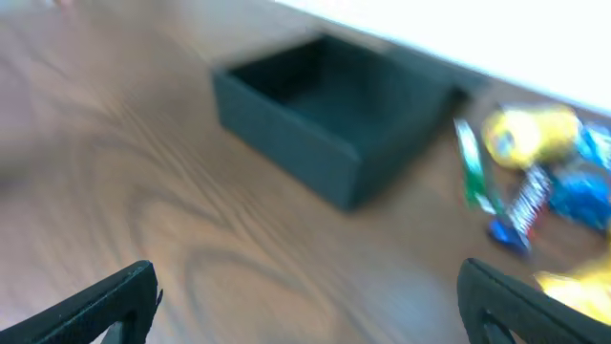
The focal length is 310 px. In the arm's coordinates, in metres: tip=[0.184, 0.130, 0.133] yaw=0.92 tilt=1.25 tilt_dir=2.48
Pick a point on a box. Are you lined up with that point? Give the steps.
Box: pixel (333, 105)
Spot straight below the gripper: below the picture
Gap right in the picture ≈ 0.045 m
Gap up in the picture ≈ 0.336 m
Picture right, in the arm's axes = (cos(yaw), sin(yaw)) = (cos(0.92), sin(0.92)) = (0.606, 0.796)
Picture up, in the arm's axes = (-sin(yaw), cos(yaw)) = (-0.796, 0.606)
Move = gap right × picture right + gap up × picture up = 0.045 × (0.606, 0.796) + 0.336 × (-0.796, 0.606) = (-0.240, 0.239) m
Goal = tip + move = (0.184, 0.130) + (-0.240, 0.239) = (-0.056, 0.369) m
Distance to move = √((-0.240)² + 0.239²) = 0.339 m
Lined up (within 0.02 m)? 0.339 ≥ 0.02, so no
